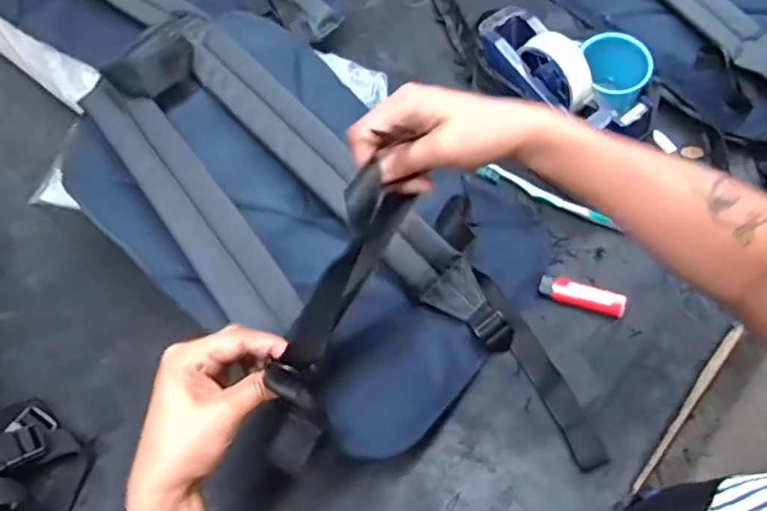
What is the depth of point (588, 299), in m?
0.548
